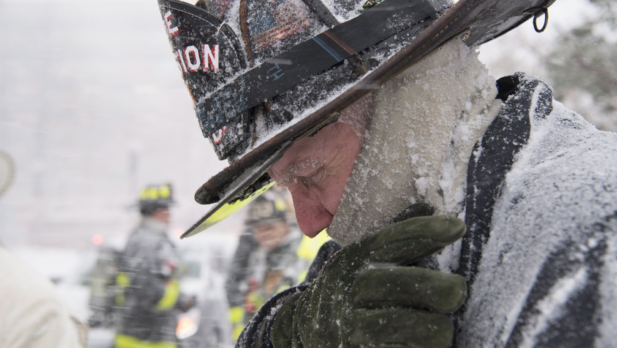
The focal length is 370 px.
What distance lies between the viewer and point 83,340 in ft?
7.91

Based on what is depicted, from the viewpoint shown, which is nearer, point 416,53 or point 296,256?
point 416,53

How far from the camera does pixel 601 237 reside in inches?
25.1

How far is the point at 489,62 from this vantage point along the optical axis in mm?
15156

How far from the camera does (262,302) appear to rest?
4.13 metres

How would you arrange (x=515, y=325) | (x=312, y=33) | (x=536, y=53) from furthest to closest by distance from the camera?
1. (x=536, y=53)
2. (x=312, y=33)
3. (x=515, y=325)

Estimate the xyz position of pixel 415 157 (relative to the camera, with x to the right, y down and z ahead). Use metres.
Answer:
(0.29, -0.05, 1.01)

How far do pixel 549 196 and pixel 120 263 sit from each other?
4796mm

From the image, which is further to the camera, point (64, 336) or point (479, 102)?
point (64, 336)

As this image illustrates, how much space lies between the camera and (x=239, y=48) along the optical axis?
1080 mm

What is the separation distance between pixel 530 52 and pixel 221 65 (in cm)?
1474

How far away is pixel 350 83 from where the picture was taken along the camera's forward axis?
95 centimetres

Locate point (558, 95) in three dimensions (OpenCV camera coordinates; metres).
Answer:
(7.54, -2.36, 11.30)

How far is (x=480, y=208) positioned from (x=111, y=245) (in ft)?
21.4

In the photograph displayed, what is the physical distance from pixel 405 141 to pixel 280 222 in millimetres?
3333

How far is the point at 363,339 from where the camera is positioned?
0.78m

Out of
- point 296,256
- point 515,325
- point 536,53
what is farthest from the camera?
point 536,53

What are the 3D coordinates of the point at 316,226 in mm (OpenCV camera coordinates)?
(28, 184, 1313)

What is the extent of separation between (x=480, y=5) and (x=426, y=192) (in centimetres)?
48

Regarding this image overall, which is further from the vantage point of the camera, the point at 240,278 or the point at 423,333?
the point at 240,278

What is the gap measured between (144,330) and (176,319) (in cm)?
39

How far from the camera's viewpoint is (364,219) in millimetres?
1133

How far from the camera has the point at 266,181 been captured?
5.32 ft
